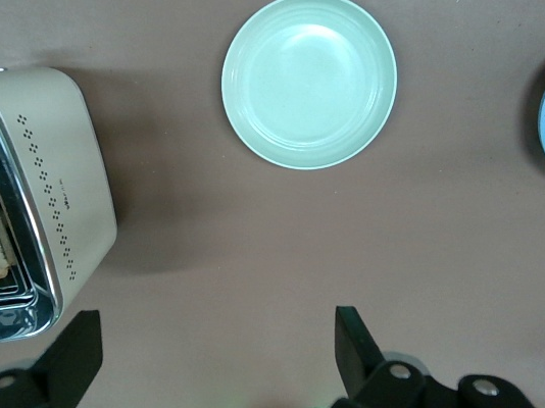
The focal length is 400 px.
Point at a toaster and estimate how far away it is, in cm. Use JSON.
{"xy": [16, 126], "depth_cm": 33.6}
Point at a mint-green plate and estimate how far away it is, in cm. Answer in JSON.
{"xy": [309, 70], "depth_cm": 46.2}
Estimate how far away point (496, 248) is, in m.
0.536
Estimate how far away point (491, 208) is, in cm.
51.8
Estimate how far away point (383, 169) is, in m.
0.505
